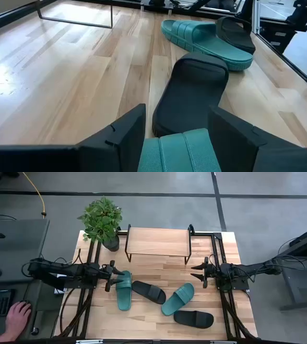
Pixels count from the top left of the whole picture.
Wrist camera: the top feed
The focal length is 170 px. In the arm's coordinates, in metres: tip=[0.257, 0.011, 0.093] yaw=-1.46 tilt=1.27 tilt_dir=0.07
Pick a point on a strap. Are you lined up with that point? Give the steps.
Strap: pixel (178, 152)
Where the gripper would land if lowered vertically: (167, 160)
Offset right in the picture ~ 0.010 m
Offset up in the picture ~ 0.007 m
Picture right, in the arm's axes = (cos(yaw), sin(yaw)) = (cos(-1.46), sin(-1.46)) = (0.111, -0.994)
Picture up, in the arm's axes = (-sin(yaw), cos(yaw)) = (0.994, 0.111)
Move = offset right * picture right + offset up * picture up = 0.010 * (0.111, -0.994) + 0.007 * (0.994, 0.111) = (0.008, -0.009) m
Target = tip + move = (0.257, 0.011) + (0.008, -0.009) = (0.265, 0.002) m
Length of the move = sqrt(0.008**2 + (-0.009)**2) = 0.012 m
Lined up (within 0.02 m)? 0.012 < 0.02, so yes
